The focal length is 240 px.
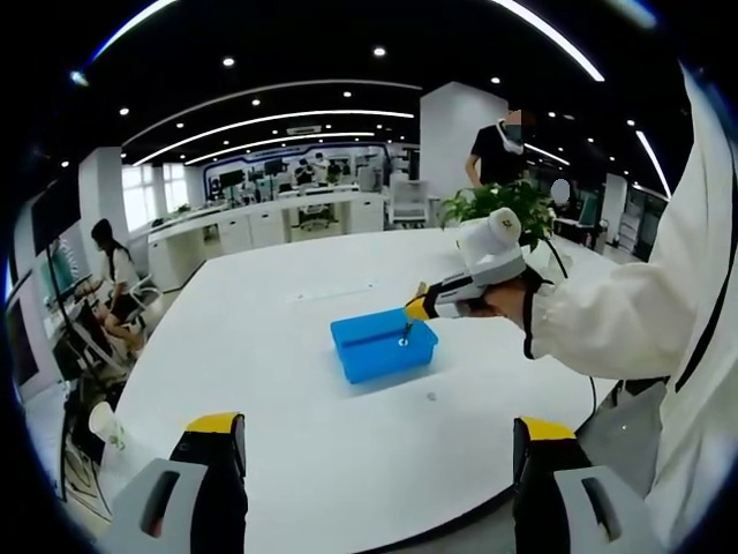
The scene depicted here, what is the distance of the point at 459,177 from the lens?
9.228ft

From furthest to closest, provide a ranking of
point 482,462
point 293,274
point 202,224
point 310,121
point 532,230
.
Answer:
point 310,121, point 202,224, point 293,274, point 532,230, point 482,462

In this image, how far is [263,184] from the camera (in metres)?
4.781

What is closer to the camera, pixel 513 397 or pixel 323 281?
pixel 513 397

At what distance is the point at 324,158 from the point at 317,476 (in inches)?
241.90

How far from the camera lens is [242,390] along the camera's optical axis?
1.159 feet

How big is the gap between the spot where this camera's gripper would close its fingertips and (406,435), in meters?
0.225

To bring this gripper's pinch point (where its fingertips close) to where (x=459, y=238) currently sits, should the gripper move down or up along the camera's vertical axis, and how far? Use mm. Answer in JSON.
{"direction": "up", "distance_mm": 127}

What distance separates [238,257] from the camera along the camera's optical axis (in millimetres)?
950

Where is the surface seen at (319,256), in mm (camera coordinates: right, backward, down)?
(-240, -908, -168)

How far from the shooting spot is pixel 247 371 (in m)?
0.394

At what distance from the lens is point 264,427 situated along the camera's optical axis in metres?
0.296

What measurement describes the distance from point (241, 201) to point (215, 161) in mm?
1656

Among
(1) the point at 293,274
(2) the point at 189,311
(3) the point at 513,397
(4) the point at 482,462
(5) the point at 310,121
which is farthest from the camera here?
(5) the point at 310,121

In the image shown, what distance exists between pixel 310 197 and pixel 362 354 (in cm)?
305.6

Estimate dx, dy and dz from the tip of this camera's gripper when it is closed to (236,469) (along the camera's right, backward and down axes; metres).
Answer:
(-0.061, 0.049, 0.008)

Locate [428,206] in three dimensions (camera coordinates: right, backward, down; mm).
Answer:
(602, -2988, -1235)

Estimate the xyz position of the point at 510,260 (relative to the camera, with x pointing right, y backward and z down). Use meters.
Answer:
(0.132, -0.226, -0.042)

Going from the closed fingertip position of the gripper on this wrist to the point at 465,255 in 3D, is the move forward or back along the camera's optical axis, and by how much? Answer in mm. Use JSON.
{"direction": "forward", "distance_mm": 138}

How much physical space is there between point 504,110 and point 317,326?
359.8 centimetres

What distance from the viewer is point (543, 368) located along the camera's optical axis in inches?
15.33

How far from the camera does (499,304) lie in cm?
26.2

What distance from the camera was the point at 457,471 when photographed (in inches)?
9.66

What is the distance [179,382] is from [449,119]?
370.2 cm

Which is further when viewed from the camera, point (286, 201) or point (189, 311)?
point (286, 201)

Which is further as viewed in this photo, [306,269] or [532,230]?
[306,269]

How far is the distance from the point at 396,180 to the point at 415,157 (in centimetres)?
265.3
